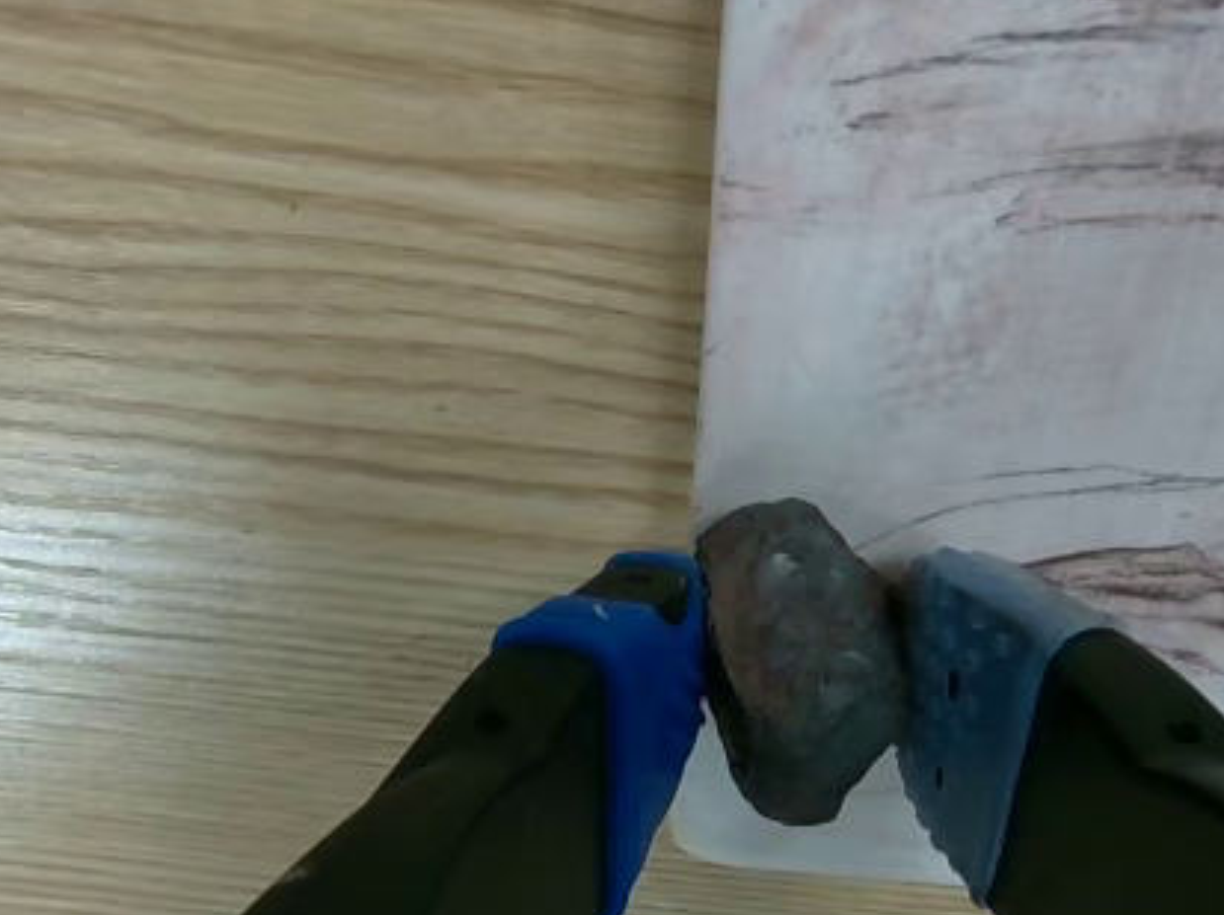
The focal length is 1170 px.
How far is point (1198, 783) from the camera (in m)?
0.09
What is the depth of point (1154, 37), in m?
0.09
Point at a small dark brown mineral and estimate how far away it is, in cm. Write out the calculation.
Location: (810, 658)
Opposite edges: (712, 671), (900, 650)
Size in the image = √((900 - 712)² + (671 - 650)²) = 189 px
Physical size ≈ 2.0 cm
Distance from the camera = focal length · physical size / size in the image = 1170 · 2.0 / 189 = 12.4 cm
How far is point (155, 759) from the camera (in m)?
0.14
